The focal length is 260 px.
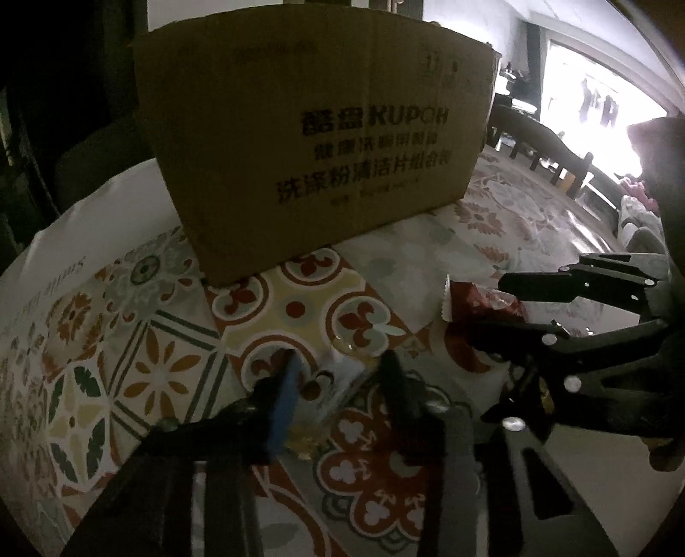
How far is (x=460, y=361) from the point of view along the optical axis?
0.125m

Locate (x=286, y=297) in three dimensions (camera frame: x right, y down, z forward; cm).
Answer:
(-3.1, 0.3, 15.1)

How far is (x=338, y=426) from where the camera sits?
10.6 centimetres

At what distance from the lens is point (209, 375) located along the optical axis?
119 mm

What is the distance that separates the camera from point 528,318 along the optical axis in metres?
0.141

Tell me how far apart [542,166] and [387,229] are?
1.650 ft

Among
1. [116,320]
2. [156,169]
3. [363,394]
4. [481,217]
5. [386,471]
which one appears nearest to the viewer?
[386,471]

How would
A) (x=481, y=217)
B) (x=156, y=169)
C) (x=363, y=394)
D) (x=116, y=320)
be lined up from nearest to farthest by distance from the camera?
(x=363, y=394) < (x=116, y=320) < (x=481, y=217) < (x=156, y=169)

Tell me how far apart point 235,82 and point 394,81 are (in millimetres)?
79

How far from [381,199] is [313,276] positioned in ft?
0.223

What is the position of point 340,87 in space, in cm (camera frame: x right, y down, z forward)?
(0.0, -9.3, 9.4)

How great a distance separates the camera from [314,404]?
0.111 metres

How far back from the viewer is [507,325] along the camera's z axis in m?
0.104

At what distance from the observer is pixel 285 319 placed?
5.57 inches

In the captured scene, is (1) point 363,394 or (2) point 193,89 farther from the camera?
(1) point 363,394

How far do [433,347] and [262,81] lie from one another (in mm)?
148

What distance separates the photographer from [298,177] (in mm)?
123

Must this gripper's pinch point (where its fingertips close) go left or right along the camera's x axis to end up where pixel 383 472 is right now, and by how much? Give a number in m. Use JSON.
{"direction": "right", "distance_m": 0.019}

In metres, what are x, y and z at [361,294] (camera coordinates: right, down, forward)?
(0.013, 0.002, 0.153)

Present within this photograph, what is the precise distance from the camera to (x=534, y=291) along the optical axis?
131 millimetres

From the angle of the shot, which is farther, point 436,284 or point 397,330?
point 436,284

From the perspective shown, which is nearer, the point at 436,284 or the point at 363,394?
the point at 363,394

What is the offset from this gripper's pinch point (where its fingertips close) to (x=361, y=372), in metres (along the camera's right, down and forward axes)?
(0.011, 0.004, -0.008)

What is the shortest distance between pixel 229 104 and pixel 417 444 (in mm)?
139

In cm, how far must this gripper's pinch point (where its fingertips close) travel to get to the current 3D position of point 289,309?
4.0

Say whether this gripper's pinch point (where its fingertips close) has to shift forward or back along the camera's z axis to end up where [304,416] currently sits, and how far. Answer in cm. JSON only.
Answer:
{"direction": "back", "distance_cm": 2.3}

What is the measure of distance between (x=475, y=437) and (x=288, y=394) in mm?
69
